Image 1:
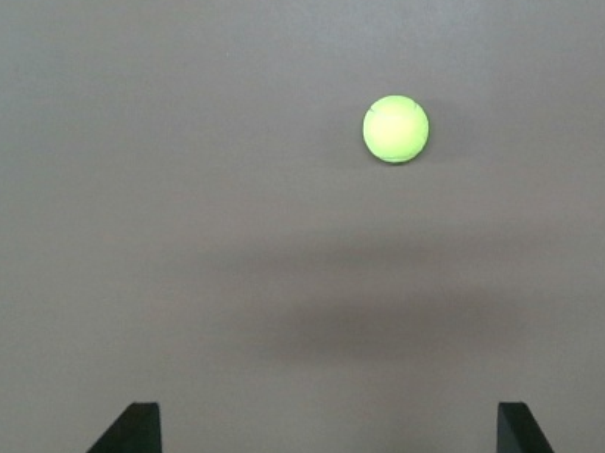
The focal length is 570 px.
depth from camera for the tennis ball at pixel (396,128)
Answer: 0.55m.
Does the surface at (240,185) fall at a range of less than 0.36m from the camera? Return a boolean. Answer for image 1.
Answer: False
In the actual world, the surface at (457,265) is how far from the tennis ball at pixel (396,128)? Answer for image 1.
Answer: 0.16m.
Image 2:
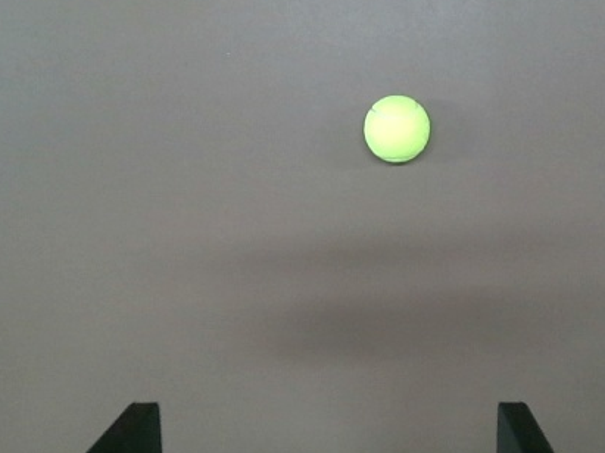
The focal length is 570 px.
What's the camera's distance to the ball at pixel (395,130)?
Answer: 0.55m.
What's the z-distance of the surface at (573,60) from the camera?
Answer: 0.54m.
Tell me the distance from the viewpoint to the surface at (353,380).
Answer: 0.64m.
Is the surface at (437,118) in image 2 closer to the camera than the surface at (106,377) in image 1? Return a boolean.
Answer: True
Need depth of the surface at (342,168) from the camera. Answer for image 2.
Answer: 0.60m.
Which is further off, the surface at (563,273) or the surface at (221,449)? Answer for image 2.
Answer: The surface at (221,449).
